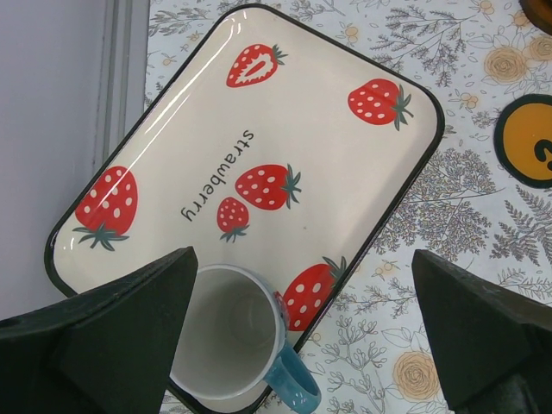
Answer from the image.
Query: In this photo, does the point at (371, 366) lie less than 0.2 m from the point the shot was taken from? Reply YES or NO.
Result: NO
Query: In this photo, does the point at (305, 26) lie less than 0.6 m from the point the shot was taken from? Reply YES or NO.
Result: YES
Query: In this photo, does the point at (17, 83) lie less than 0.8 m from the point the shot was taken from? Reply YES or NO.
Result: YES
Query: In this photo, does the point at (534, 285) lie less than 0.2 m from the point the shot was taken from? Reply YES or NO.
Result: NO
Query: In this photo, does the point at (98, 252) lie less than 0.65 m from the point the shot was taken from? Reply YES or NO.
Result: YES
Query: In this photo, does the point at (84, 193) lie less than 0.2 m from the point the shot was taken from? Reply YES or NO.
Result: NO
